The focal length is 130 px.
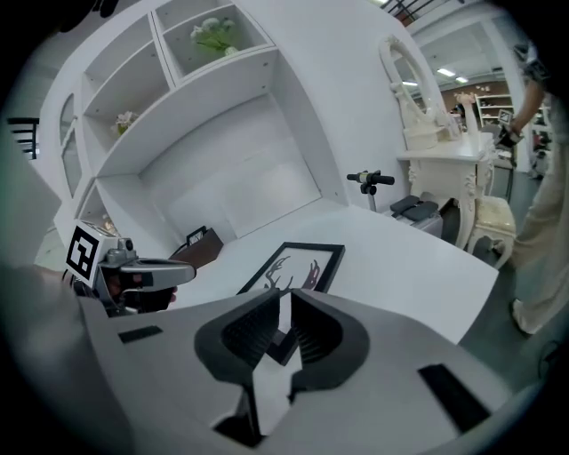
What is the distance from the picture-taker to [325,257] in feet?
0.766

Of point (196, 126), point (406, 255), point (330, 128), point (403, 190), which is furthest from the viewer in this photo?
point (403, 190)

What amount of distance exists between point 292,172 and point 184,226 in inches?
21.64

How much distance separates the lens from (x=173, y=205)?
506 mm

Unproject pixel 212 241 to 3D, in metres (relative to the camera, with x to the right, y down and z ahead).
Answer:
(-0.297, 0.066, 0.503)

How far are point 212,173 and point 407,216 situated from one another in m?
0.860

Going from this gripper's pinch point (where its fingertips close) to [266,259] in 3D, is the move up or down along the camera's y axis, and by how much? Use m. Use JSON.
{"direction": "down", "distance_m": 0.035}

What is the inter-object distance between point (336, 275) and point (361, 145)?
2.252 feet

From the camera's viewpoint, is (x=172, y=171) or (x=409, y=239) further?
(x=172, y=171)

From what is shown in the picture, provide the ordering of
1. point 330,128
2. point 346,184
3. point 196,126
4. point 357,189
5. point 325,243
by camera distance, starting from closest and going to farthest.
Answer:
1. point 325,243
2. point 346,184
3. point 196,126
4. point 330,128
5. point 357,189

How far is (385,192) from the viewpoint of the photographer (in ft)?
2.194

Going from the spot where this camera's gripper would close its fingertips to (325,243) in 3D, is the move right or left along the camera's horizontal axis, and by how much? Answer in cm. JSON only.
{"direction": "right", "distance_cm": 9.6}

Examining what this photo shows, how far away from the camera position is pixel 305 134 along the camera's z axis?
39.8cm

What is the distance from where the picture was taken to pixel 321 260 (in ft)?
0.760

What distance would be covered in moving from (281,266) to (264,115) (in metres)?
0.568

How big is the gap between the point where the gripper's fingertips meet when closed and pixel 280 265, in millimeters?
165

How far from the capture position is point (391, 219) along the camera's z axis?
0.248 m

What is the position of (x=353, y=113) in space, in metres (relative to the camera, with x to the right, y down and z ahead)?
(0.337, -0.555, 0.509)

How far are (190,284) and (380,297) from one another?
1.717 feet

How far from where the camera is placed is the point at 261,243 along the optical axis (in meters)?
0.425

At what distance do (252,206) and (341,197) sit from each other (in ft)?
1.128

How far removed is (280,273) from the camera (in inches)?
9.79

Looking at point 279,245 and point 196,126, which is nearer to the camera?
point 279,245

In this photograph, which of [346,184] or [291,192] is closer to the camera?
[346,184]

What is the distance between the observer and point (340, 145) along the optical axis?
563 millimetres

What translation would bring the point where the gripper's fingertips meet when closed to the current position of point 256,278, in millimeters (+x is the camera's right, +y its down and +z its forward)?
(-52, 57, 155)

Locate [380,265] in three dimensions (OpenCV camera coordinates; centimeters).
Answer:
(14.7, 6.2, 17.7)
